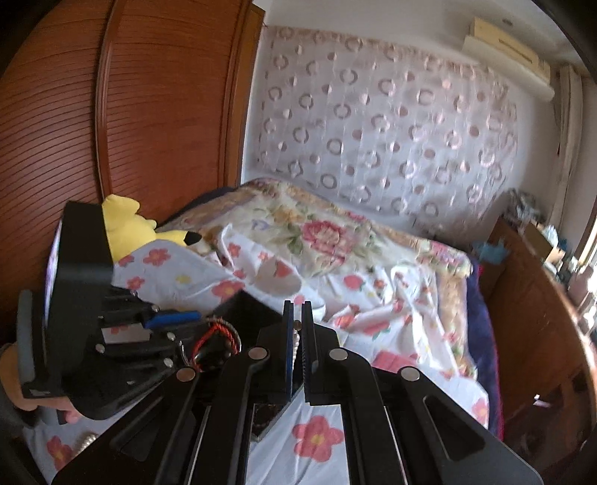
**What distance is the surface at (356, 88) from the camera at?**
1.47m

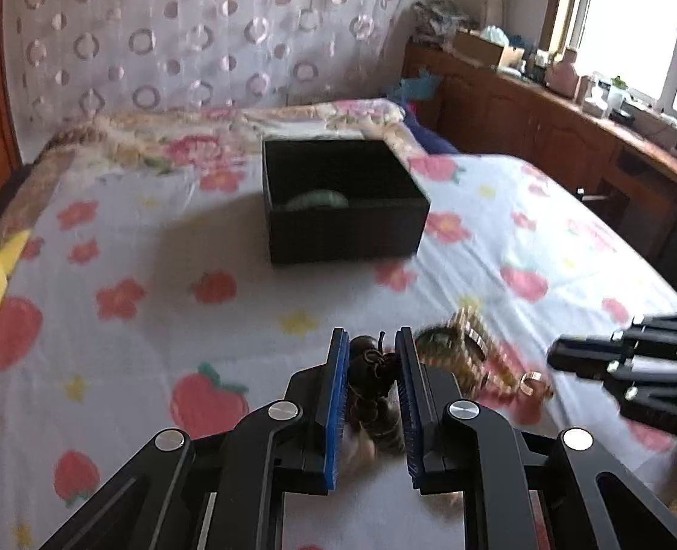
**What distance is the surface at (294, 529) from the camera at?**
0.16m

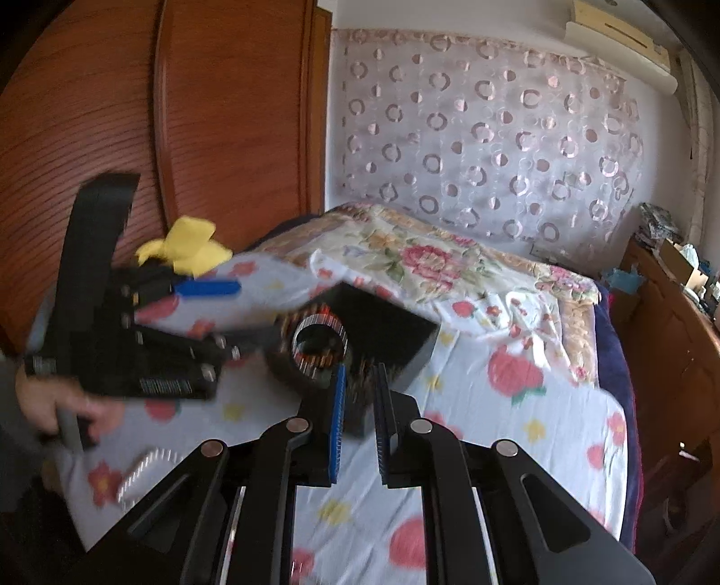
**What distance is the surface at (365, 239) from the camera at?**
1.15m

